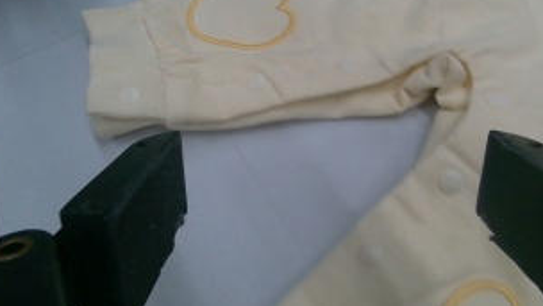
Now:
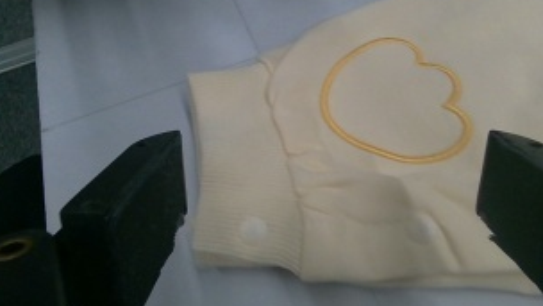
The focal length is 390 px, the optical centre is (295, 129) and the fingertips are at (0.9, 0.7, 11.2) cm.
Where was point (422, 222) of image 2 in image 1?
[256, 79]
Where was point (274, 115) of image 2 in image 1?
[148, 28]
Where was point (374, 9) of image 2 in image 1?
out of view
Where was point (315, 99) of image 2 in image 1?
[182, 17]
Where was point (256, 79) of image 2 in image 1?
[136, 10]
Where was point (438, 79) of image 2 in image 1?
out of view
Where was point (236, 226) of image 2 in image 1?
[117, 93]
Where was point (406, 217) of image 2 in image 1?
[245, 77]
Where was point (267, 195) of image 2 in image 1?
[141, 75]
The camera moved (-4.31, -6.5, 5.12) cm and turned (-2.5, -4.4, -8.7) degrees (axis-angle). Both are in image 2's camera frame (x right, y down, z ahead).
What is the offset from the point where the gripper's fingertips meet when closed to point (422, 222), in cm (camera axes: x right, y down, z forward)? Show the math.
Match in image 1: (256, 79)
Lens distortion: small
Without the rotation = (256, 79) rotated by (2.5, 4.4, 8.7) degrees = (295, 59)
Disparity in y = 59 - 222 = -163 px
Pixels from centre = 59 - 129 = -70 px
Depth = (focal length * move down - pixels from centre * move ahead) / disparity = (390 * (-6.5) - (-70) * 5.12) / (-163) = (-2535 - (-358.4)) / (-163) = -2176.6 / (-163) = 13.4 cm
Right of the camera = (x - centre x) * depth / focal length = (422 - 295) * 13.4 / 390 = 4.4 cm
Down from the camera = (y - centre y) * depth / focal length = (222 - 129) * 13.4 / 390 = 3.2 cm
From the fingertips = (right, down, depth) - fingertips = (4.4, 3.2, 13.4) - (0.9, 0.7, 11.2) = (3.5, 2.5, 2.2) cm
Would the fingertips close on that exact spot? no
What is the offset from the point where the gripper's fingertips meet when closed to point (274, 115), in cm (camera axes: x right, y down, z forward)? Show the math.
Match in image 1: (148, 28)
Lens distortion: small
Without the rotation = (148, 28) rotated by (2.5, 4.4, 8.7) degrees = (197, -6)
Disparity in y = -6 - 115 = -121 px
Pixels from centre = -6 - 129 = -135 px
Depth = (focal length * move down - pixels from centre * move ahead) / disparity = (390 * (-6.5) - (-135) * 5.12) / (-121) = (-2535 - (-691.2)) / (-121) = -1843.8 / (-121) = 15.2 cm
Right of the camera = (x - centre x) * depth / focal length = (274 - 295) * 15.2 / 390 = -0.8 cm
Down from the camera = (y - centre y) * depth / focal length = (115 - 129) * 15.2 / 390 = -0.5 cm
From the fingertips = (right, down, depth) - fingertips = (-0.8, -0.5, 15.2) - (0.9, 0.7, 11.2) = (-1.7, -1.2, 4.0) cm
Would the fingertips close on that exact spot? no
